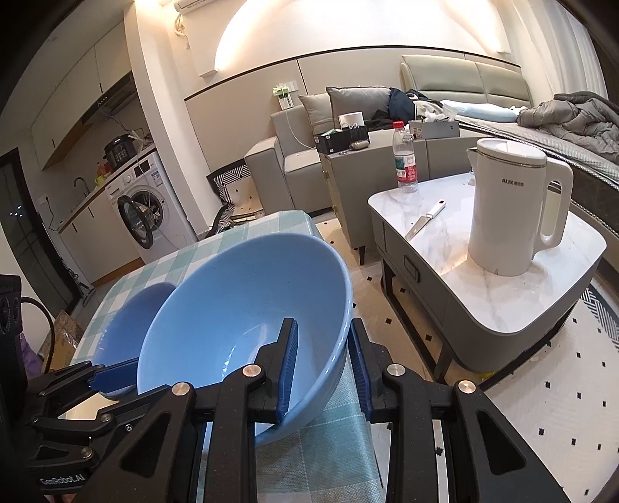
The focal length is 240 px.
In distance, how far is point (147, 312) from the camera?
0.247 metres

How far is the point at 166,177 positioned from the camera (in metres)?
1.364

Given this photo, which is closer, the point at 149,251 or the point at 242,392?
the point at 242,392

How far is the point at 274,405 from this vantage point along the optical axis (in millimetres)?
65

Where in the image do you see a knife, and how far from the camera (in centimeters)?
(426, 219), 53.1 centimeters

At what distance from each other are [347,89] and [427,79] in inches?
38.17

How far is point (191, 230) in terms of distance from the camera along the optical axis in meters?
1.641

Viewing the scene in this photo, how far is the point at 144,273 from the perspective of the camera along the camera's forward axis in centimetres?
53.1

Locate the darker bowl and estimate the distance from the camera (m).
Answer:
(132,321), 0.237 m

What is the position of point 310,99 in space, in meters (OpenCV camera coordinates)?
(-0.079, -1.230, 1.413)

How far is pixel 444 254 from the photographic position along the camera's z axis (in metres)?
0.428

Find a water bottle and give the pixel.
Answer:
(404, 159)

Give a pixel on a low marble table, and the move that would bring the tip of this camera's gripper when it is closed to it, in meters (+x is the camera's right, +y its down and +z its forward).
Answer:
(503, 294), offset (0.307, 0.009, 0.181)

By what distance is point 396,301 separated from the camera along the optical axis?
2.667 feet

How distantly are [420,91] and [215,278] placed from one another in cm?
219.0

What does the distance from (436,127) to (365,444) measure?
0.916 m

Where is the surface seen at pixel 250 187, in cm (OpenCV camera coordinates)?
(-64.2, -73.1, 202.4)

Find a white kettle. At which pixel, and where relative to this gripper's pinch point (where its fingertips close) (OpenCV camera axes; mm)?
[515, 209], offset (300, -126, 138)

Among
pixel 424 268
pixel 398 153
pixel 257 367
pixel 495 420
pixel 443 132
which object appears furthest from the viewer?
pixel 443 132

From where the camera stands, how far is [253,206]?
196.4 cm

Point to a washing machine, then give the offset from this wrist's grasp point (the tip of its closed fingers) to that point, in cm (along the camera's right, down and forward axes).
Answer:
[143,209], offset (-121.6, -43.4, 112.5)

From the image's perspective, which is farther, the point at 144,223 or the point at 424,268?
the point at 144,223

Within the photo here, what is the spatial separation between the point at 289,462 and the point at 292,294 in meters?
0.151
